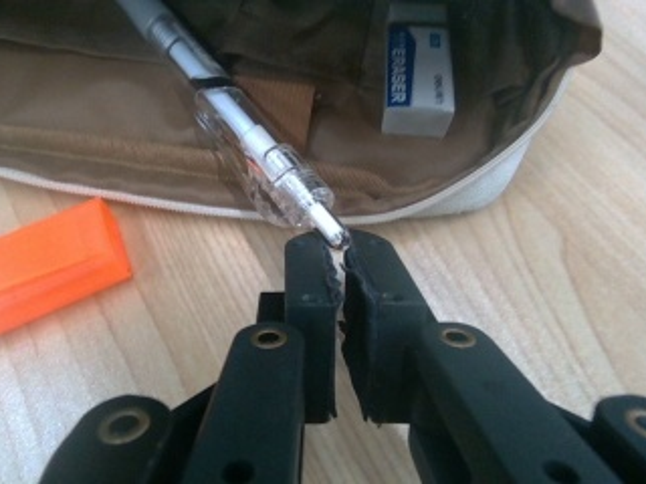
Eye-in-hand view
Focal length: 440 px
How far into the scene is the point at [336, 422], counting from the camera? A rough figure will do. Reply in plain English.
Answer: In this image, the depth of the point at [336, 422] is roughly 0.10 m.
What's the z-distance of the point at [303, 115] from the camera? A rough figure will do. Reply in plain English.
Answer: The camera sees the point at [303, 115] at a depth of 0.12 m.
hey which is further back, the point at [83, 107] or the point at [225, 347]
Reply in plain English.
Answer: For the point at [83, 107] versus the point at [225, 347], the deeper object is the point at [83, 107].
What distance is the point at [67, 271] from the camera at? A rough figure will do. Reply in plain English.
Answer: From the viewpoint of this photo, the point at [67, 271] is 0.11 m away.
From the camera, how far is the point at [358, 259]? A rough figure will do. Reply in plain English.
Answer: The depth of the point at [358, 259] is 0.09 m.
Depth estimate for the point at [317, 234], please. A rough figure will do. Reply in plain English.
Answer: The distance from the camera to the point at [317, 234] is 0.09 m.
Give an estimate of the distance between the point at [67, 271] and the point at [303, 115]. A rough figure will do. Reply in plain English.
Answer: distance from the point at [67, 271] to the point at [303, 115] is roughly 0.07 m
